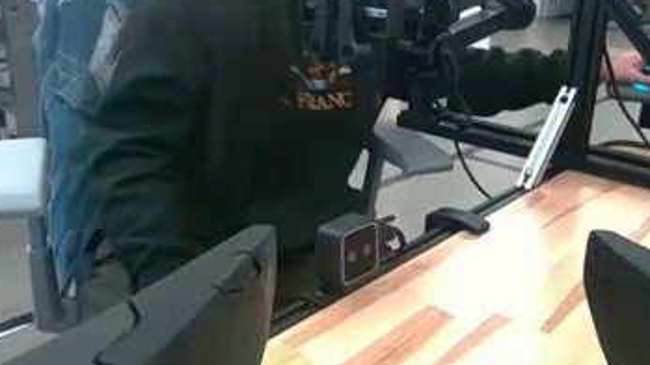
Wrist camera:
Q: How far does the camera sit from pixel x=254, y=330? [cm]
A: Roughly 9.5 cm.
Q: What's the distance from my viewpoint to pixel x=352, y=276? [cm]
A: Roughly 47.5 cm.
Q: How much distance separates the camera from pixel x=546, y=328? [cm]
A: Roughly 43.5 cm.
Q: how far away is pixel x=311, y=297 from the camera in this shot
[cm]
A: Roughly 46.9 cm.
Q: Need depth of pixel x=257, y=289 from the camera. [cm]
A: Roughly 9.7 cm.
